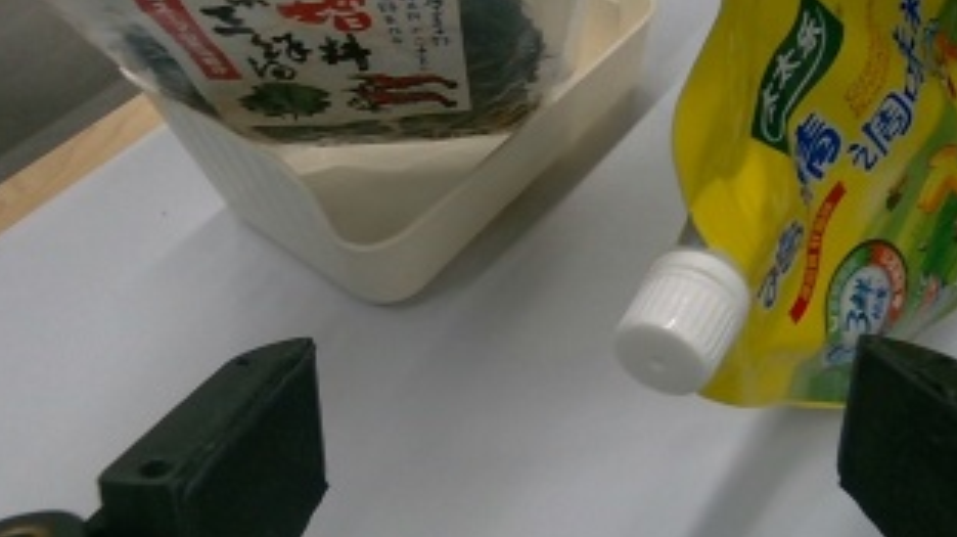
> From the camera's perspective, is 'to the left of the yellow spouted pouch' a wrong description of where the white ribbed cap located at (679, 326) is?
no
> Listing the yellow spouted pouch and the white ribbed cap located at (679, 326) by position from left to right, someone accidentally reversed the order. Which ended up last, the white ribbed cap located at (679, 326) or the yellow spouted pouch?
the white ribbed cap
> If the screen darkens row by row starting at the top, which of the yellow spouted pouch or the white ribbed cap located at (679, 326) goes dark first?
the yellow spouted pouch
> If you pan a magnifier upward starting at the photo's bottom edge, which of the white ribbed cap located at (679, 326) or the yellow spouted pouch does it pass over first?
the white ribbed cap
